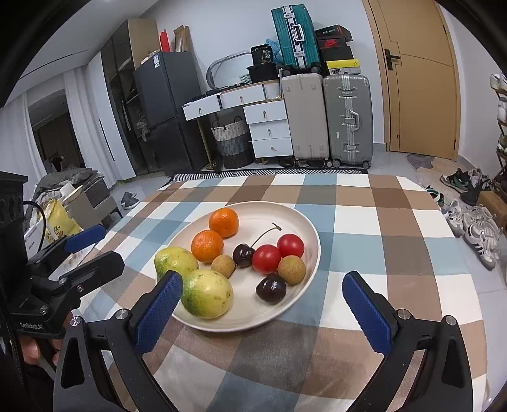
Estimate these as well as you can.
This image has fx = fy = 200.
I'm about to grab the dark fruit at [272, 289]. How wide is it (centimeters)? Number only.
2.5
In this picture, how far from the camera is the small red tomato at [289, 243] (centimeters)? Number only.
20.0
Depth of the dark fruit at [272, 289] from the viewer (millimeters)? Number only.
164
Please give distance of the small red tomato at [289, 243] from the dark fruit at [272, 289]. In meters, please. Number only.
0.055
